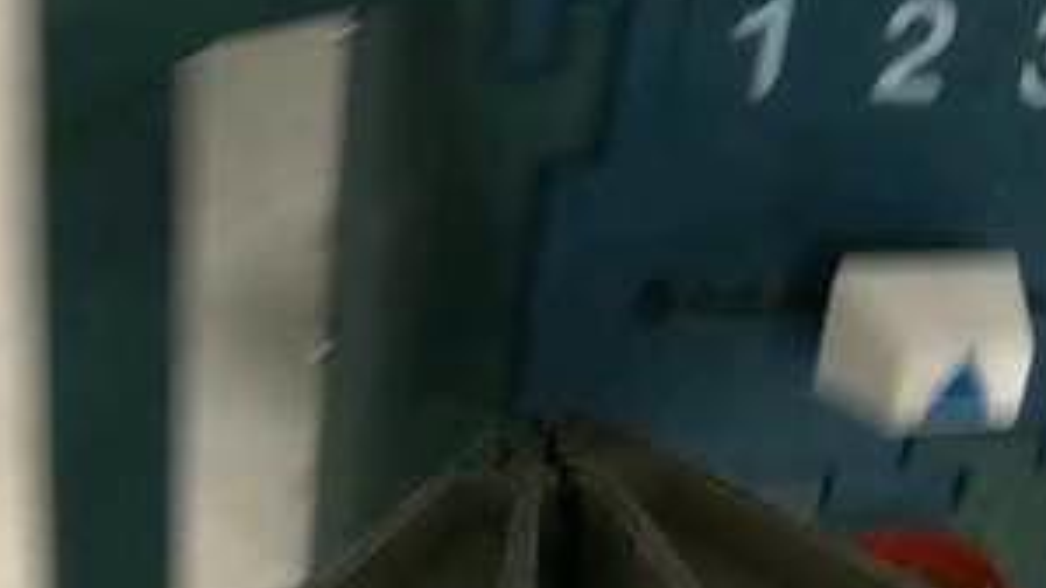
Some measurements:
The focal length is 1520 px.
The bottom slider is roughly 1.9 cm across.
